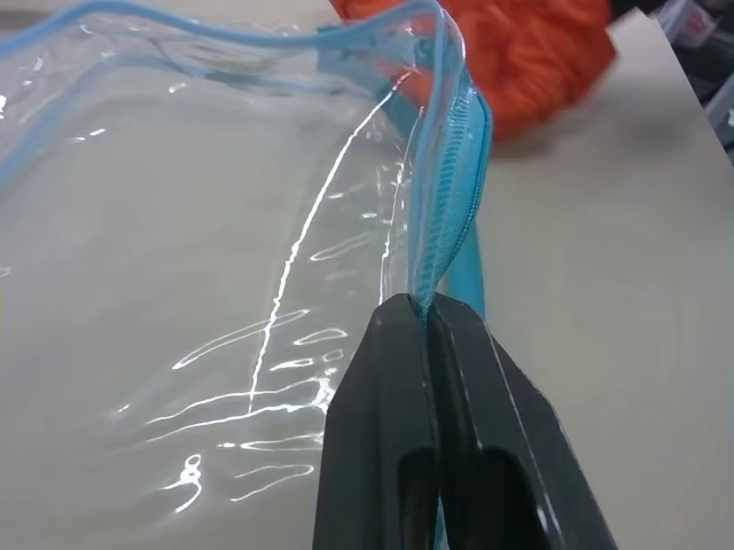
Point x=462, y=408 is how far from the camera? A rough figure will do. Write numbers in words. six centimetres
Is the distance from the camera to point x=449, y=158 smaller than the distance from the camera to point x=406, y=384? no
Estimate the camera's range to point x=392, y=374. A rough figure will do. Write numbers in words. six centimetres
